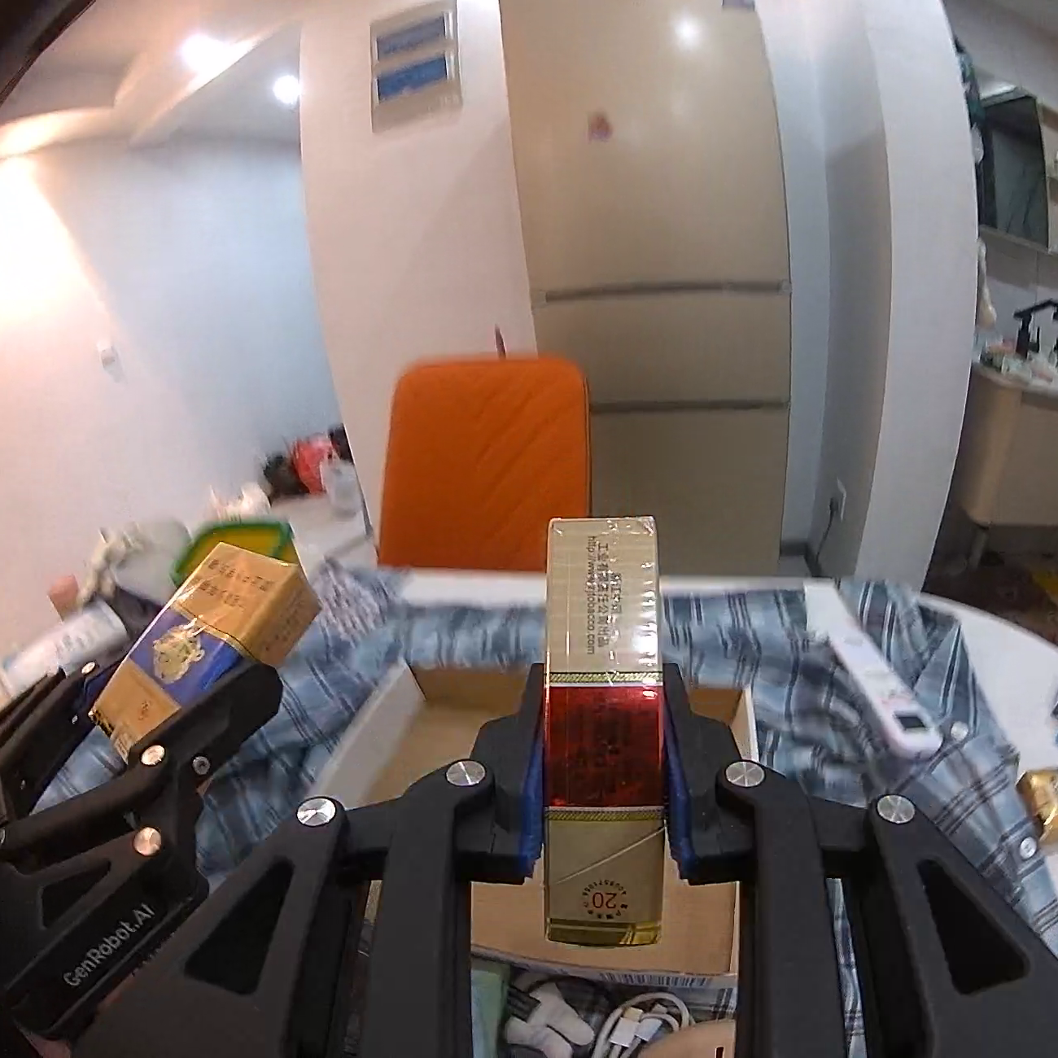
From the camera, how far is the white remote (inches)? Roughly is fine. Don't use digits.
eleven inches

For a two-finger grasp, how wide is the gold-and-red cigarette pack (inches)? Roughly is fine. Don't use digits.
one inch

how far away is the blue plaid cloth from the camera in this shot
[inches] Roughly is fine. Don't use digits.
fourteen inches

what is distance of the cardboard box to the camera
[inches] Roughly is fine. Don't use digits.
thirteen inches

